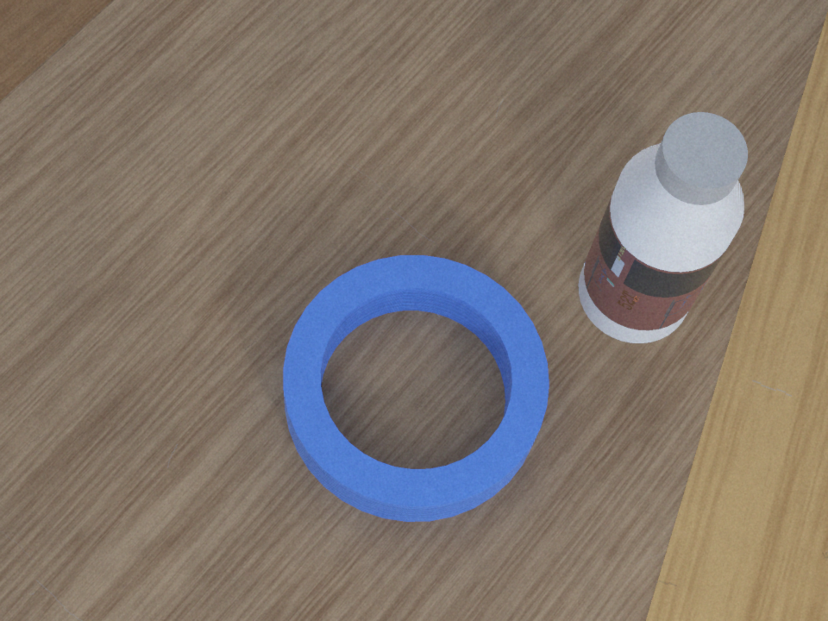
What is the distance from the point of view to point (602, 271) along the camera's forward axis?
0.59 m

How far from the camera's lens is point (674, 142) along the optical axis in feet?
1.70

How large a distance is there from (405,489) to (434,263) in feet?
0.31

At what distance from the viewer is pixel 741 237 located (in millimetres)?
648

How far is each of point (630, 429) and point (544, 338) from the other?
0.05m

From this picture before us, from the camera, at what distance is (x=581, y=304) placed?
631 mm

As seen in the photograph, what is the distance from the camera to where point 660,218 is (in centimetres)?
53.6

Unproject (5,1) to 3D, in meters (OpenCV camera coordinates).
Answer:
(-0.458, -0.347, 1.674)

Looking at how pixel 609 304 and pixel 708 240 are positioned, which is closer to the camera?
pixel 708 240

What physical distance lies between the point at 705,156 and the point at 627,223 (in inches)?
1.71

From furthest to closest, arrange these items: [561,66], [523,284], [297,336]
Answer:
[561,66], [523,284], [297,336]

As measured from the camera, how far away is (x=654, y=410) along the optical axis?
0.61 meters

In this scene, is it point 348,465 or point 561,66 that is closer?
point 348,465

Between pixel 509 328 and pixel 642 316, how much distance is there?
2.11 inches

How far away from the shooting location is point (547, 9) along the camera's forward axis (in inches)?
27.01

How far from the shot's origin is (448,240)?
0.64 metres

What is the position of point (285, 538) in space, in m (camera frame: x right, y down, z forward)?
(-0.050, 0.090, 0.586)
